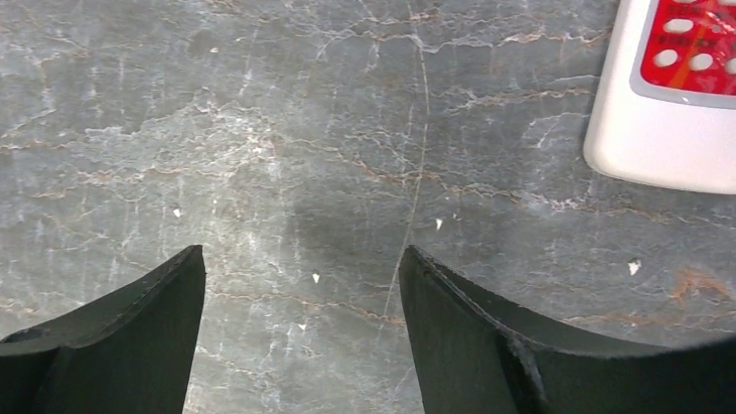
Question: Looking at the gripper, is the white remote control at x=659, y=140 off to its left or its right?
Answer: right

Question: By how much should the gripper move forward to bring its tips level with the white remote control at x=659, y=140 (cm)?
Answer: 2.5

